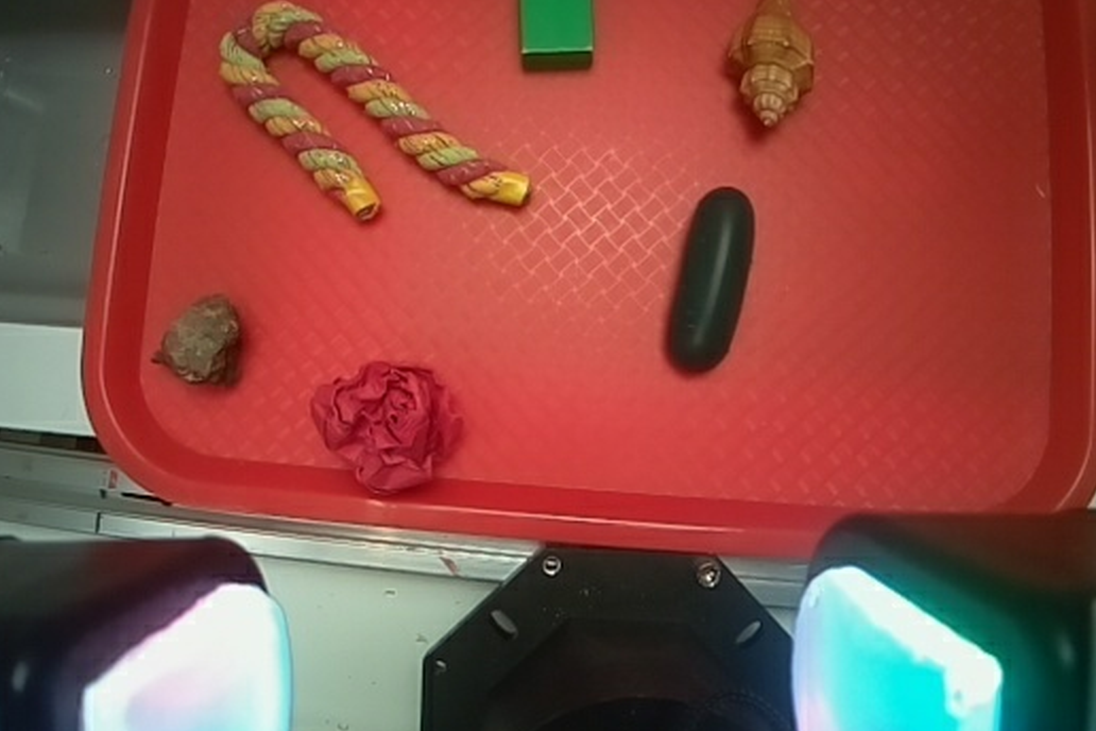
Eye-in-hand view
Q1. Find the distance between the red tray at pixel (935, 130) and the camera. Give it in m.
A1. 0.297 m

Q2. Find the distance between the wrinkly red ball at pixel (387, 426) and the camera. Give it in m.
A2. 0.258 m

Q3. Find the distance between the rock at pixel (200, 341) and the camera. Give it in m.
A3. 0.270 m

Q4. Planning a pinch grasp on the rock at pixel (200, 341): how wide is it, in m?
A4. 0.029 m

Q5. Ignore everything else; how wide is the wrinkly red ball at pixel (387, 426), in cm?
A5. 4.6 cm

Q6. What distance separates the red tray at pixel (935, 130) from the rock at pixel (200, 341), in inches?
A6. 12.6 in

